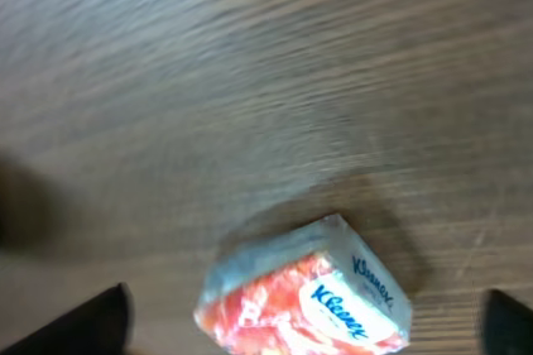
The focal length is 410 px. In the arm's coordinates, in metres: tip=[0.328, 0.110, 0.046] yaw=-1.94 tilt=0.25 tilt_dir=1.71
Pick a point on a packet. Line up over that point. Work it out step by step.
Packet: pixel (302, 310)
Spot straight below the gripper: (342, 172)
Gap right in the picture ≈ -0.007 m
Gap up in the picture ≈ -0.037 m
Picture right, in the arm's axes = (cos(yaw), sin(yaw)) = (cos(-1.94), sin(-1.94)) = (-0.361, -0.933)
Picture up, in the arm's axes = (-sin(yaw), cos(yaw)) = (0.933, -0.361)
Move = gap right * picture right + gap up * picture up = -0.007 * (-0.361, -0.933) + (-0.037) * (0.933, -0.361) = (-0.032, 0.020) m
Target = tip + move = (0.328, 0.110) + (-0.032, 0.020) = (0.296, 0.130) m
Distance to move = sqrt((-0.032)^2 + 0.020^2) = 0.038 m
Lined up to begin with (within 0.02 m)? 0.038 >= 0.02, so no
